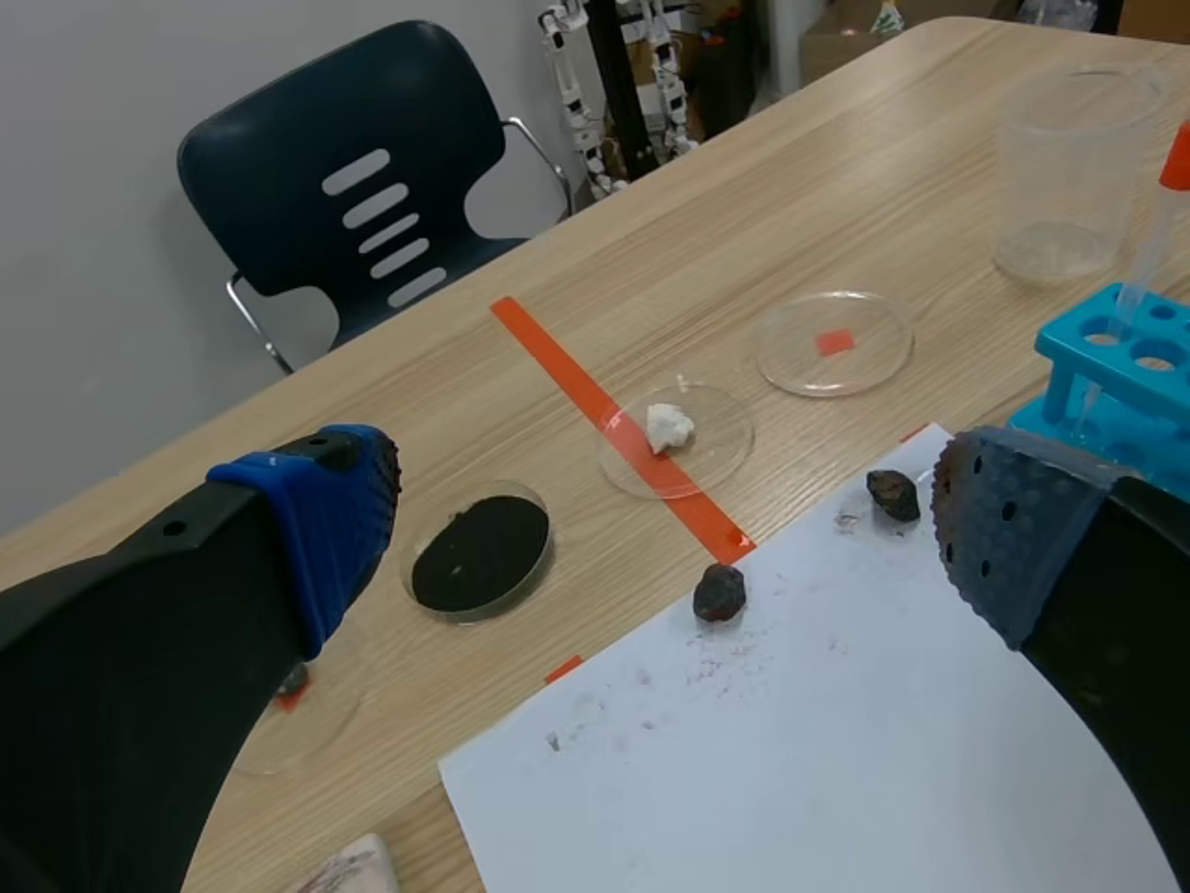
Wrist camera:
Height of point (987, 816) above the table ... 0.0 cm.
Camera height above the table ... 30.6 cm.
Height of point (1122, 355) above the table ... 7.4 cm.
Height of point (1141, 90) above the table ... 8.6 cm.
